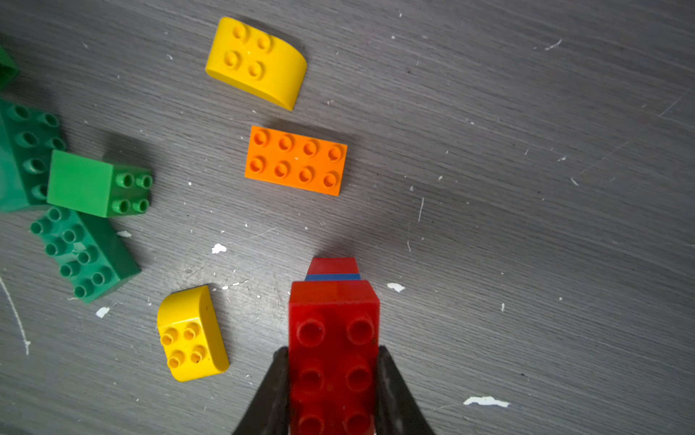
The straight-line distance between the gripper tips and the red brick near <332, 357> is 1.4 centimetres.
